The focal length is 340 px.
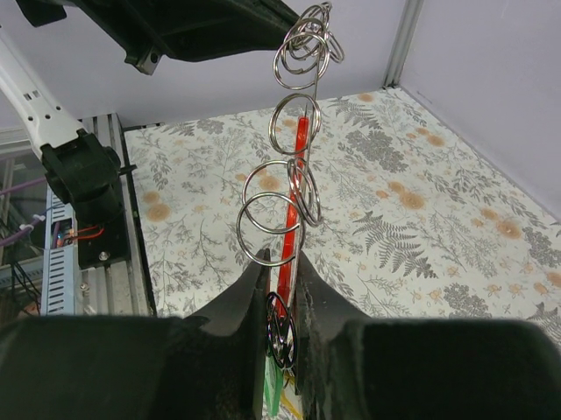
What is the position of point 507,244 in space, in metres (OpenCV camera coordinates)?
(0.379, 0.052, 0.576)

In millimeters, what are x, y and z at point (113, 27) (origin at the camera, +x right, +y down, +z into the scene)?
(-95, -105, 190)

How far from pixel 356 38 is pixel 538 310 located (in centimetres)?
69.9

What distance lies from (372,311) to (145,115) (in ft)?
2.127

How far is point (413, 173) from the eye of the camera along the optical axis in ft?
2.242

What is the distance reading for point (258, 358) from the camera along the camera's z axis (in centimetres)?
8.9

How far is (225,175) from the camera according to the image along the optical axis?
0.643 metres

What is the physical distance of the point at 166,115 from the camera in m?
0.801

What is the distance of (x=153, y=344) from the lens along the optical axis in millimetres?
33

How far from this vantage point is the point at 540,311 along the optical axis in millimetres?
494

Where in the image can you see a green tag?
[273,389]

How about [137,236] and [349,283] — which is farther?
[137,236]

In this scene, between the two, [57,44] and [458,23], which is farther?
[458,23]

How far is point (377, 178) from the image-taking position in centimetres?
66.5

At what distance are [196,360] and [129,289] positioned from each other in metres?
0.487

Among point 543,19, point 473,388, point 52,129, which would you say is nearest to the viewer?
point 473,388

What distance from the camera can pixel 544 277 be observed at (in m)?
0.535

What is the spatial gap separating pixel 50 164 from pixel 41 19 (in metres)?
0.232
